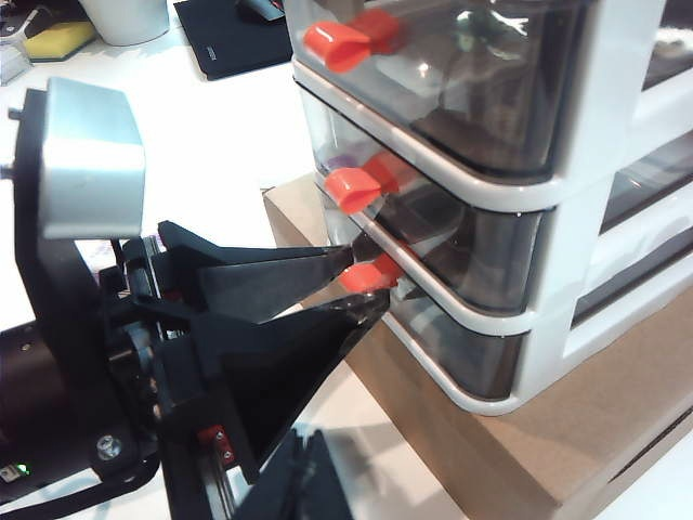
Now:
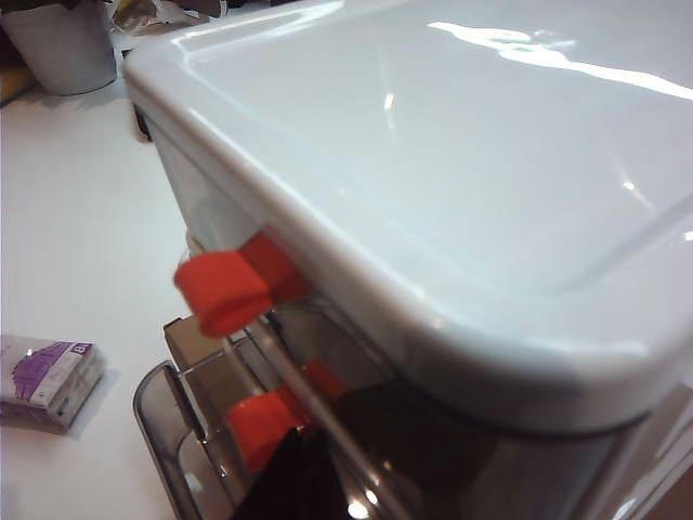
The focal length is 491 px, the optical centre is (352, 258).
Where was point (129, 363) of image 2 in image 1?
hidden
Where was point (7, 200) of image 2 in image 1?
hidden
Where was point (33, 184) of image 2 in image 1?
hidden
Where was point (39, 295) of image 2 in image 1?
hidden
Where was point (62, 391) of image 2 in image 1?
hidden
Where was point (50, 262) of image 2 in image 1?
hidden
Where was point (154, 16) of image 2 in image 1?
out of view
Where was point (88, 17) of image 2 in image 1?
out of view
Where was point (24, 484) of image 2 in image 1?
hidden
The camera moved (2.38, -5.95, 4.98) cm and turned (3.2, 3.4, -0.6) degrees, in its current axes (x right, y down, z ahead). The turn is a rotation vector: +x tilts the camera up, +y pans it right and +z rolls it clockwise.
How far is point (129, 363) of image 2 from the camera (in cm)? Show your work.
In image 1: hidden, so can't triangulate
Depth by eye ~ 36.6 cm
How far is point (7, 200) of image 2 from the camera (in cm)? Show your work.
In image 1: hidden, so can't triangulate
Depth by eye ~ 55.6 cm
